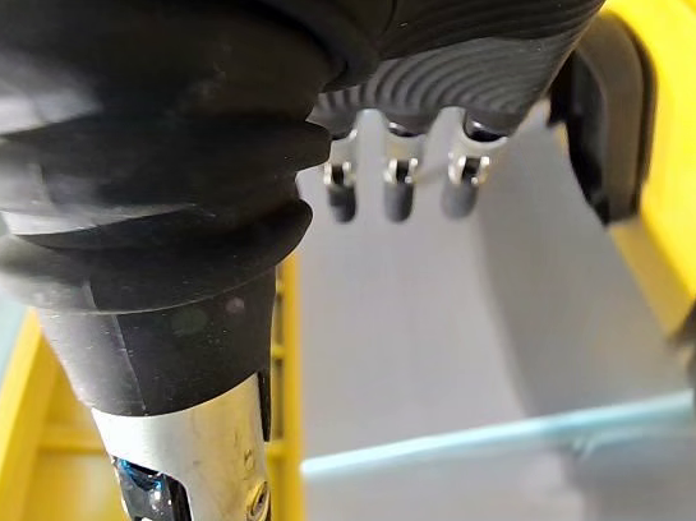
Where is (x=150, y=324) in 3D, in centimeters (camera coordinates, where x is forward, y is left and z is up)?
(6.5, 3.3, -1.1)

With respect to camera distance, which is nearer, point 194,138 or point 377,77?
point 194,138

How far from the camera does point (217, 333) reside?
6.9cm

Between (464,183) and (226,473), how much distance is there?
144 millimetres

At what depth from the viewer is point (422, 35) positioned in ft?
0.252

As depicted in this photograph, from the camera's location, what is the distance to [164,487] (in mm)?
82

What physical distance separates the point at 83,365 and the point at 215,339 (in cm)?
2.4

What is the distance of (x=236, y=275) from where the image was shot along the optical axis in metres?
0.061

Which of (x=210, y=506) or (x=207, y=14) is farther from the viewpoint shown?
(x=210, y=506)

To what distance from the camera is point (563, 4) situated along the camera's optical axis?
0.071 metres

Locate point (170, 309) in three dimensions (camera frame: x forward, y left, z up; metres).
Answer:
(0.064, 0.029, -0.008)

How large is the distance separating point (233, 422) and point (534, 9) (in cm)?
10.2

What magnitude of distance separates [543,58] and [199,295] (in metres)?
0.090

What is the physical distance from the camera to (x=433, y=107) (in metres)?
0.106

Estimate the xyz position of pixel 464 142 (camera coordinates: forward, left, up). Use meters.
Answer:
(0.151, -0.046, 0.046)

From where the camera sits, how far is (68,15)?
0.039 m

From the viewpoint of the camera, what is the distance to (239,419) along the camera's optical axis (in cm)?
8.3

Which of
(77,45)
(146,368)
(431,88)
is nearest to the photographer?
(77,45)

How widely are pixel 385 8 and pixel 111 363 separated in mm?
76

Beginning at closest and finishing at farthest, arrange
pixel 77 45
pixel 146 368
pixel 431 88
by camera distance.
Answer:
pixel 77 45
pixel 146 368
pixel 431 88

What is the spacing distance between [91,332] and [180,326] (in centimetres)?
1.4

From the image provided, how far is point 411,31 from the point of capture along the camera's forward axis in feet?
0.243
